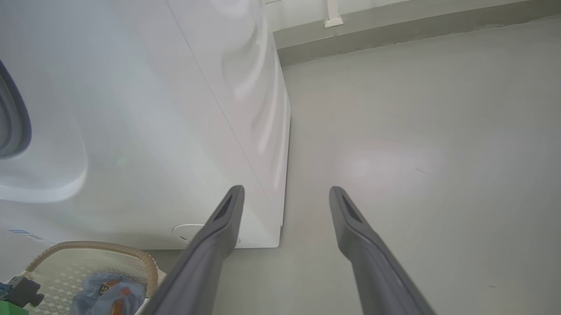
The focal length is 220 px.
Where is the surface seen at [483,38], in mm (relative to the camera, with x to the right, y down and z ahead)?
(703, -469, 696)

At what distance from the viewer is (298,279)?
36.8 cm

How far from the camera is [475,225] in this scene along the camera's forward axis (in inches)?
13.83

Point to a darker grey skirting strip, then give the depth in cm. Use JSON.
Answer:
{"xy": [394, 33], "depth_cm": 77.9}

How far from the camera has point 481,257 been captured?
32.0cm

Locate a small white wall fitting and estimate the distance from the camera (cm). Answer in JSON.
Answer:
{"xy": [331, 17], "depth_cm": 86.0}

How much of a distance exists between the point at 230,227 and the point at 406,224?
15.51 inches

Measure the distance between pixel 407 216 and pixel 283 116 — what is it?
14.00 inches

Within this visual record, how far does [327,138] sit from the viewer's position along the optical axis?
576 millimetres

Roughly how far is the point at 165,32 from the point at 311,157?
17.02 inches

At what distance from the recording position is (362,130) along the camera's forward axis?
0.56 meters

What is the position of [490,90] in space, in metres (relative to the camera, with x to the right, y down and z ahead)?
(0.554, -0.221, 0.537)

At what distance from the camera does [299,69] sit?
2.847 feet

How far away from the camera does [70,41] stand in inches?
5.04

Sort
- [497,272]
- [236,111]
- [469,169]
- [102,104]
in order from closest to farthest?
[102,104] < [236,111] < [497,272] < [469,169]

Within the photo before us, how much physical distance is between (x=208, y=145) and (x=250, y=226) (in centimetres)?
16.0

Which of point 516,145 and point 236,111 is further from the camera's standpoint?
point 516,145

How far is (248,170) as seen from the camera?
0.907 feet

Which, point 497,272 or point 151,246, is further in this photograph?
point 151,246
